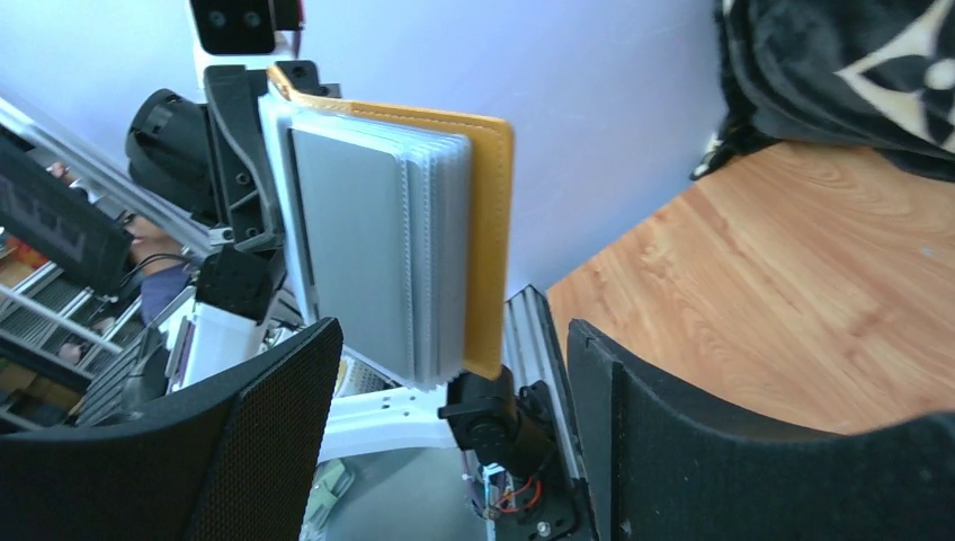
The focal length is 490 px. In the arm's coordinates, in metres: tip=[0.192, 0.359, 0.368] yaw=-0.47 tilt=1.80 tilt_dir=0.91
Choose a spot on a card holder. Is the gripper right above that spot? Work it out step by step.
Card holder: at (489, 132)
Where the gripper would land: below the picture
Gap right in the picture ≈ 0.044 m
Gap up in the picture ≈ 0.020 m
Picture right, in the arm's axes = (cos(yaw), sin(yaw)) = (cos(-0.47), sin(-0.47)) = (0.892, -0.453)
Picture up, in the arm's axes = (-sin(yaw), cos(yaw)) = (0.453, 0.892)
Move = gap right · picture right + gap up · picture up = 0.044 · (0.892, -0.453) + 0.020 · (0.453, 0.892) = (0.048, -0.002) m
Goal = tip + move = (0.192, 0.359) + (0.048, -0.002) = (0.240, 0.357) m
Distance to move = √(0.048² + (-0.002)²) = 0.048 m
Lined up (within 0.02 m)? 0.048 ≥ 0.02, so no
